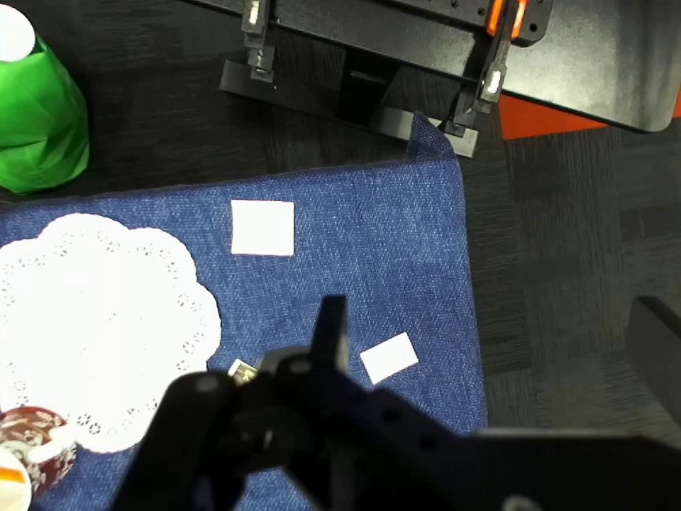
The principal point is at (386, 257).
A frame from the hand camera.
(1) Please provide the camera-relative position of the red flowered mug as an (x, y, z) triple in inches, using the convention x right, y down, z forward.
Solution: (-13.4, 6.7, 18.8)
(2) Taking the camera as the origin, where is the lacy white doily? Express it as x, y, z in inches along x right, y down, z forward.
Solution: (-12.1, 3.1, 21.2)
